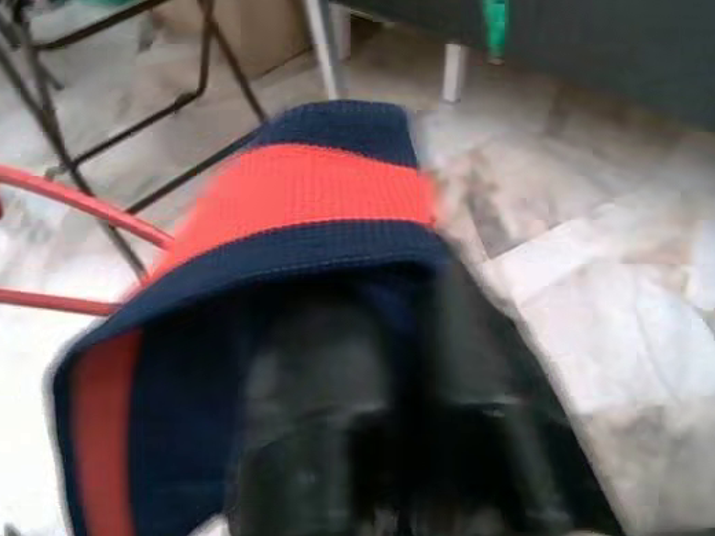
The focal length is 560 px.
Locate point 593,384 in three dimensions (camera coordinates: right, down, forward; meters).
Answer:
(0.407, 0.201, 0.970)

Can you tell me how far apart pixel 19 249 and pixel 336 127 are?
56.61 inches

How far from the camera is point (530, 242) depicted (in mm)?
1219

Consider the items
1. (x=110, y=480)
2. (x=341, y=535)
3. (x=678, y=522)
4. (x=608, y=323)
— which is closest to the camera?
(x=341, y=535)

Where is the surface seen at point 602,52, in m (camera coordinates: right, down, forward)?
(0.448, -0.393, 1.036)

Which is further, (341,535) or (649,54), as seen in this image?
(649,54)

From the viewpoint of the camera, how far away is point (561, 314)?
1076 millimetres

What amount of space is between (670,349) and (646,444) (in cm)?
20.3

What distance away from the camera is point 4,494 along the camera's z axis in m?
0.86

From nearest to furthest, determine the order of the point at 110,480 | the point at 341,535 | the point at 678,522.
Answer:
1. the point at 341,535
2. the point at 110,480
3. the point at 678,522

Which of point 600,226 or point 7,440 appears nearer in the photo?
point 7,440

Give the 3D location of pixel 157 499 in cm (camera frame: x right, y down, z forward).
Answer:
(-3.4, 3.9, 9.0)

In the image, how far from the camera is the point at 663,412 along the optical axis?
0.93 m

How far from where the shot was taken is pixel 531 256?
1188 millimetres

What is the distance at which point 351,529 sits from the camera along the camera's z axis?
64mm

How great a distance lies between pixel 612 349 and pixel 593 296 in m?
0.13

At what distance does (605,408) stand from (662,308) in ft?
0.87

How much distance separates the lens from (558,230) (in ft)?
4.08

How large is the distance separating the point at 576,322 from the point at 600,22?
54.2cm

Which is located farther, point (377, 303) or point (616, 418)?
point (616, 418)

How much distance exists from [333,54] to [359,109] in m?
0.77

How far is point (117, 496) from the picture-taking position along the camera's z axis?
0.09m

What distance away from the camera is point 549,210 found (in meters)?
1.29
